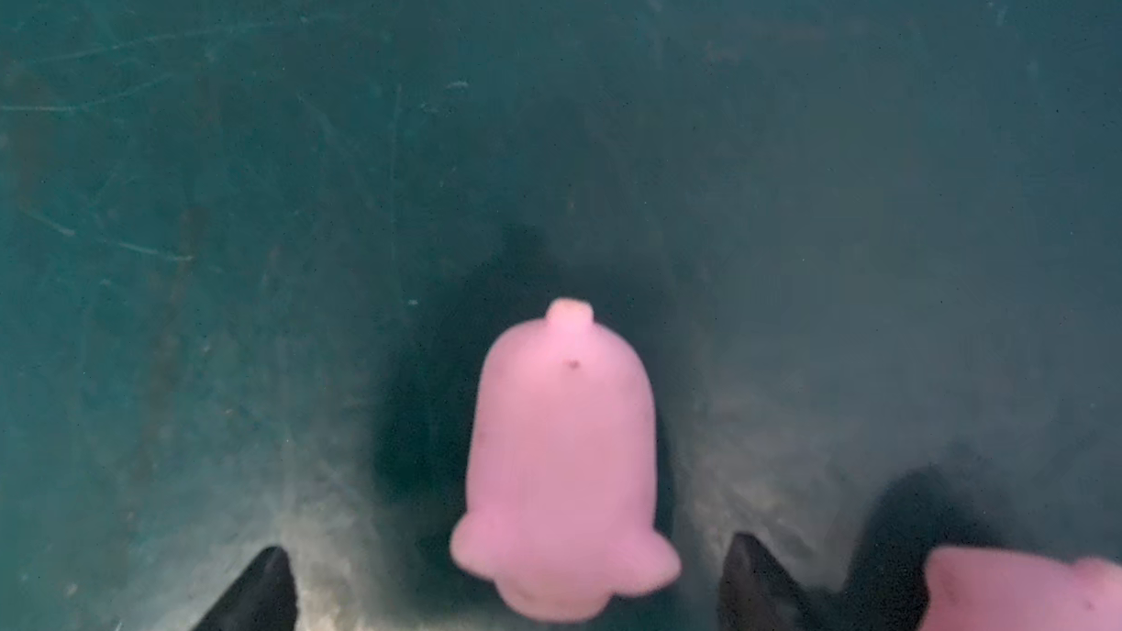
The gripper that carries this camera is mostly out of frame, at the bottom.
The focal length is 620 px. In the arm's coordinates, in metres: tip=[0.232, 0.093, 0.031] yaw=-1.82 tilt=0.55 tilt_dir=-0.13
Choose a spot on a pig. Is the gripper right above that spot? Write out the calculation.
Pig: pixel (563, 470)
Spot straight below the gripper: (483, 585)
Error right in the picture ≈ 0.012 m
Error up in the picture ≈ 0.017 m
Picture right, in the arm's axes = (cos(yaw), sin(yaw)) = (cos(-1.82), sin(-1.82)) = (-0.247, -0.969)
Picture up, in the arm's axes = (-sin(yaw), cos(yaw)) = (0.969, -0.247)
Move = error right × picture right + error up × picture up = 0.012 × (-0.247, -0.969) + 0.017 × (0.969, -0.247) = (0.014, -0.016) m
Target = tip + move = (0.232, 0.093) + (0.014, -0.016) = (0.246, 0.077) m
Distance to move = √(0.014² + (-0.016)²) = 0.021 m
Lined up (within 0.02 m)? 0.021 ≥ 0.02, so no
